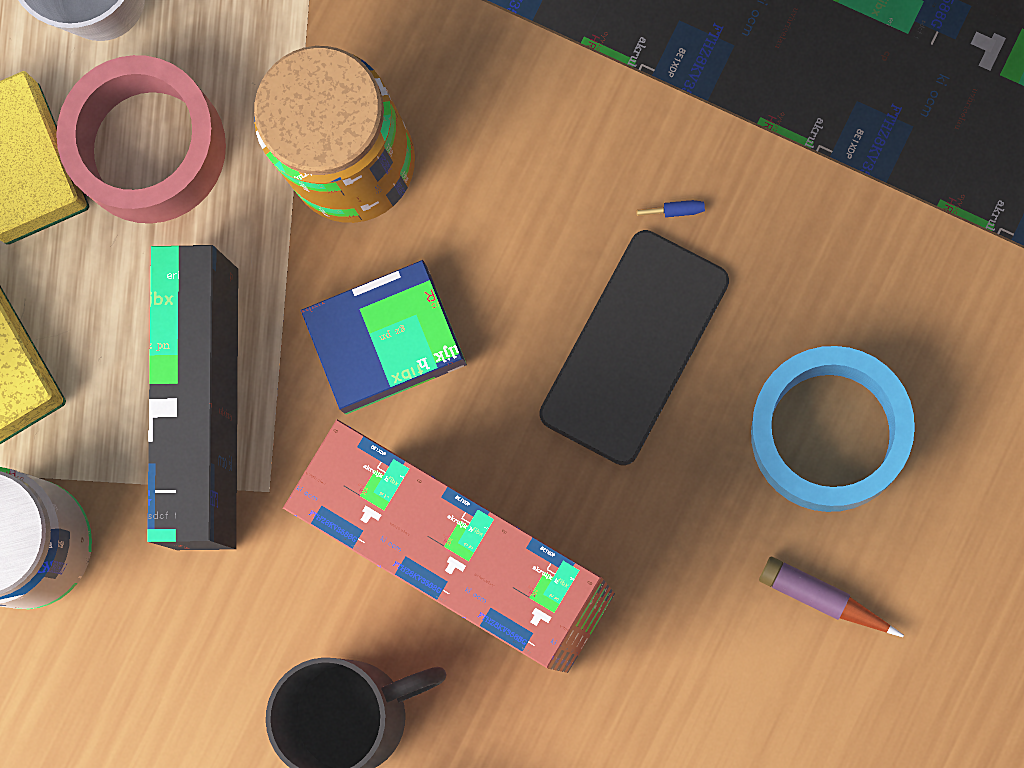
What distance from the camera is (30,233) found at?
5.232 feet

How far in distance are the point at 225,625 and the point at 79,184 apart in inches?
11.72

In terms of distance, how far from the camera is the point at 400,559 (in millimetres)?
1345

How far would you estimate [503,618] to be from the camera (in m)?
1.34

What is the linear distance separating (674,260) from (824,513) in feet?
0.62

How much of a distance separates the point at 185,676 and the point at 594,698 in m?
0.26

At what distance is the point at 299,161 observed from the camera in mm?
1439

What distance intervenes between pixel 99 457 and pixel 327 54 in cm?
31.9

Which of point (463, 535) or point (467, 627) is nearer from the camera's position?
point (463, 535)

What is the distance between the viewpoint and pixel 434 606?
1.55 meters

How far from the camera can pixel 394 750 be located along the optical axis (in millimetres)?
1536

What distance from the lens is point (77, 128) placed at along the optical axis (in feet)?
5.12

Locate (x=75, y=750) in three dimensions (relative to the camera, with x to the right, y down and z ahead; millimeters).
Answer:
(-280, 235, 1554)

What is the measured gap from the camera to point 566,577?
1.34 meters

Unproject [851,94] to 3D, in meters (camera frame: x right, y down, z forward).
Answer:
(0.317, -0.270, 2.265)
